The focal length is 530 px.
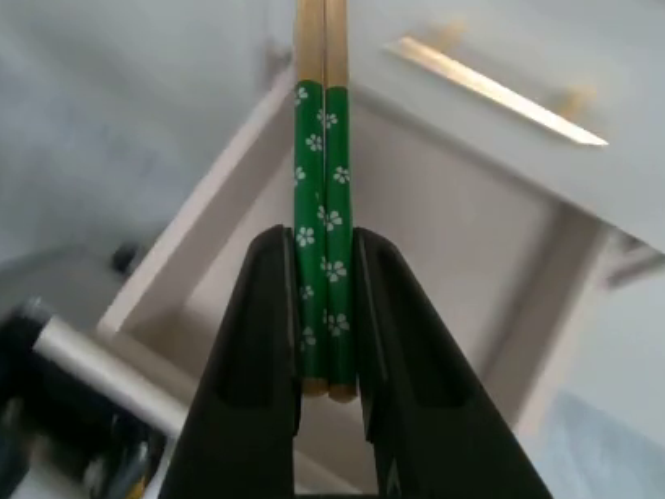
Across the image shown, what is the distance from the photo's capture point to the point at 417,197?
2.118 ft

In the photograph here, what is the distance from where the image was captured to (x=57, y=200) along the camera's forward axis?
3.159 feet

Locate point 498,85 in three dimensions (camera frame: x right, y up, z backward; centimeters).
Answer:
(10.4, 10.4, -35.0)

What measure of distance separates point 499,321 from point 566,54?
14.84 inches

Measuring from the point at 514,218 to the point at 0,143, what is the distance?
935mm

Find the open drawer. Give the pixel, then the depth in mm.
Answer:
(467, 260), 638 mm

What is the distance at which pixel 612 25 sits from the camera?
27.7 cm

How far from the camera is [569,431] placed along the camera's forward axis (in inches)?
36.15

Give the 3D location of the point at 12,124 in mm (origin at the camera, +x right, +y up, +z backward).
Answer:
(-628, 246, -998)

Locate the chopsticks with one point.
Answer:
(316, 226)

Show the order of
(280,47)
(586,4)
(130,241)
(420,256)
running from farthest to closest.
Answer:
(130,241) → (420,256) → (280,47) → (586,4)

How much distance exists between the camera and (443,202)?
2.123 ft

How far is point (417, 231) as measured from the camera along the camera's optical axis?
0.64 m

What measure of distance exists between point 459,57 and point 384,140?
0.32 m

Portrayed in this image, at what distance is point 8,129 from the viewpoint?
1.00m

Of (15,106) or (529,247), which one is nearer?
(529,247)

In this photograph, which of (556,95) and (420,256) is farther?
(420,256)

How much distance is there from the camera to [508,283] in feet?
2.08

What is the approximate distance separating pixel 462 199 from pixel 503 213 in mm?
52
